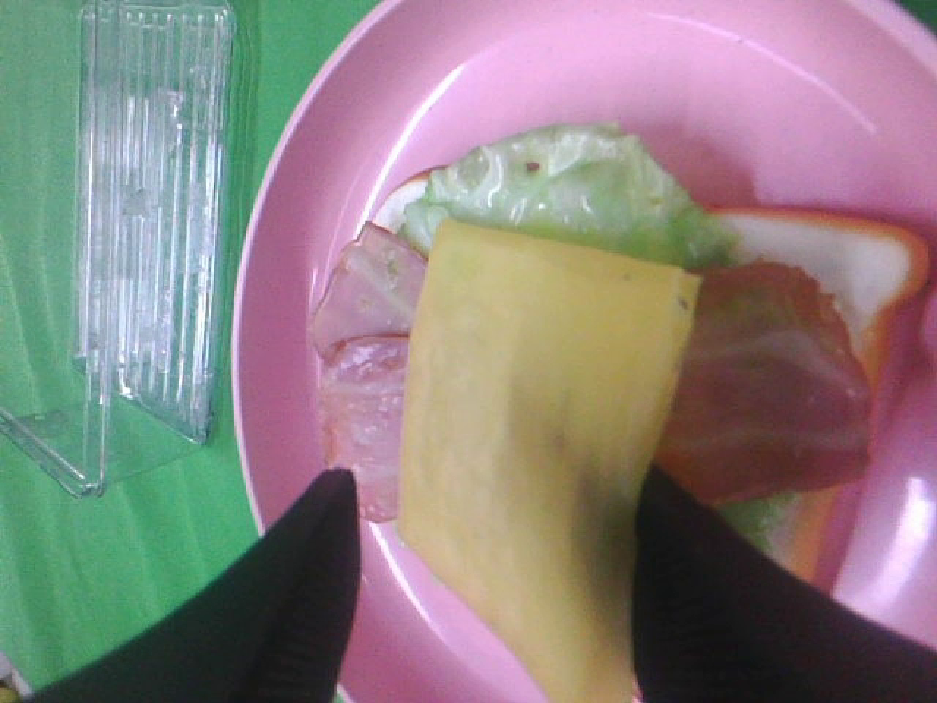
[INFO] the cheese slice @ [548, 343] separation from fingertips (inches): 1.2
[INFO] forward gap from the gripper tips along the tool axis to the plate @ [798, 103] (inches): 1.7
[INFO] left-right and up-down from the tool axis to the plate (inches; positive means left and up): [-2.5, 2.4]
